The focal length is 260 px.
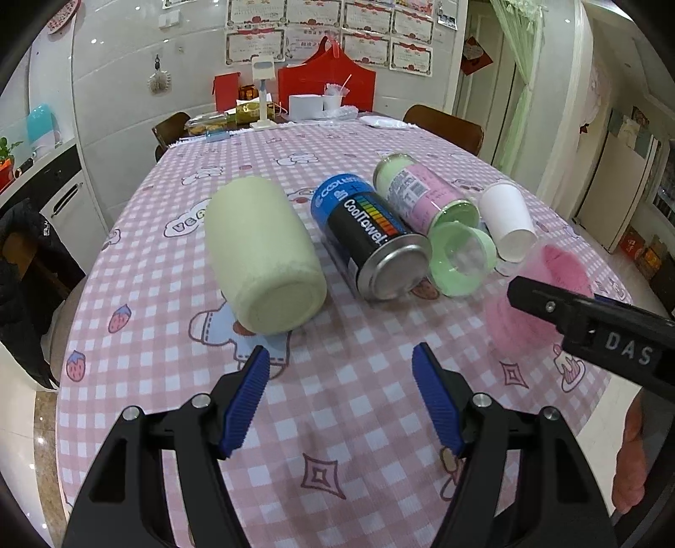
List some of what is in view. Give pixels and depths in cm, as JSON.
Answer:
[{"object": "pink cup", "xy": [520, 324], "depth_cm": 12.6}, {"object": "pink checked tablecloth", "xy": [359, 422], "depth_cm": 13.9}]

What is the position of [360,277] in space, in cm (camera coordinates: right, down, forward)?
(1.3, -0.3, 17.7)

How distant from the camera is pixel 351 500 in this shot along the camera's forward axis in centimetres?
10.4

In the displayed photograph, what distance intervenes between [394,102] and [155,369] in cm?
153.0

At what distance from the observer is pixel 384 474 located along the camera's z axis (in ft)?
0.381

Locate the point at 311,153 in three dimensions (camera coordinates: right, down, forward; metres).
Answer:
(-0.057, -0.250, 0.461)

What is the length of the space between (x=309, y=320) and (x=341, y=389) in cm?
5.8

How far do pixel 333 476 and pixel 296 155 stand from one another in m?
0.491

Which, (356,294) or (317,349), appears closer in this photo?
(317,349)

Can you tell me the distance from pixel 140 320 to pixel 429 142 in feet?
2.477

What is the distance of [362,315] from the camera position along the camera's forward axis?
0.197 m

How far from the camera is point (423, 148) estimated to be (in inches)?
22.49

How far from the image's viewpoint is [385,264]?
0.168 m

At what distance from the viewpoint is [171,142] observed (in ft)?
1.831

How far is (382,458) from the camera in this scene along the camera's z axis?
0.123 meters

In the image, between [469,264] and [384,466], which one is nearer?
[384,466]

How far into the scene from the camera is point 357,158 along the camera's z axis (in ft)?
1.490

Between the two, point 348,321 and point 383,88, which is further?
point 383,88
